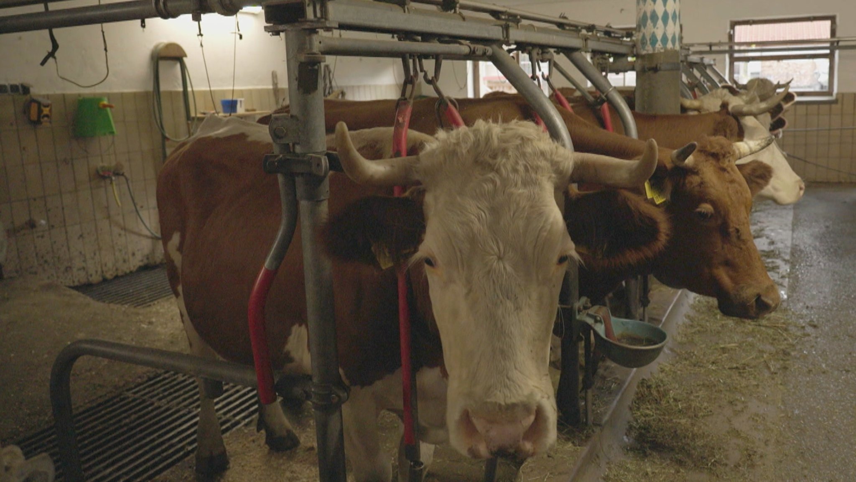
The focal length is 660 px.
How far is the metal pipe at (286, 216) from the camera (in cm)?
154.3
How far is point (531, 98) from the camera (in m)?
2.154
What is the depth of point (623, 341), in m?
2.260
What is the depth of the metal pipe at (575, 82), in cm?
327.0
